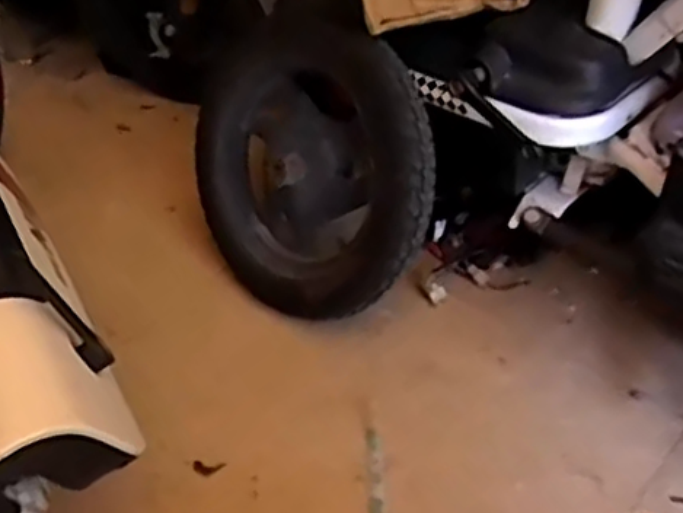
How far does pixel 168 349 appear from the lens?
1063mm

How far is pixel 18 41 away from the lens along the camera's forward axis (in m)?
1.63

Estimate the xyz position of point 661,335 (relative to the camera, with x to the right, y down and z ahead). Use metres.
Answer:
(0.409, 0.102, 1.079)

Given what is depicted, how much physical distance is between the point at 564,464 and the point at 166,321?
52.4 cm

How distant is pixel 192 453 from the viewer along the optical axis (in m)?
0.93

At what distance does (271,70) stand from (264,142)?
8.9cm

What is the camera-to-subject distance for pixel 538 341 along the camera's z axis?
105.2 cm

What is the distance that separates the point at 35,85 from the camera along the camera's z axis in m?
1.51

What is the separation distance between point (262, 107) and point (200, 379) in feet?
1.14

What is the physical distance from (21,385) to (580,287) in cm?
76.5

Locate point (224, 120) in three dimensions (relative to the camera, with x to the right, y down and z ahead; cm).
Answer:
(-15.2, -17.7, 110.1)

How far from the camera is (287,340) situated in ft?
3.44

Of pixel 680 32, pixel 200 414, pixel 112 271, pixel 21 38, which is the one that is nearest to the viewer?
pixel 680 32

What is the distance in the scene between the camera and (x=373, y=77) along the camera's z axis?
2.911 feet

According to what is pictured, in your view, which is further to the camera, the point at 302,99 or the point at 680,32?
the point at 302,99

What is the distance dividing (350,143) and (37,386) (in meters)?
0.55

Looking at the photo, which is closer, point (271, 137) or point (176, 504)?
point (176, 504)

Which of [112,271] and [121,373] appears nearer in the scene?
[121,373]

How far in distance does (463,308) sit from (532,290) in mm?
105

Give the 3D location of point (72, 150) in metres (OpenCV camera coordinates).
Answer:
(-0.460, -0.180, 1.440)

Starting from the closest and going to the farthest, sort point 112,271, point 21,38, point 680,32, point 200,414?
point 680,32 → point 200,414 → point 112,271 → point 21,38

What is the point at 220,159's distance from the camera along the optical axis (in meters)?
1.09

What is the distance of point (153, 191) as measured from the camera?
1.32 meters
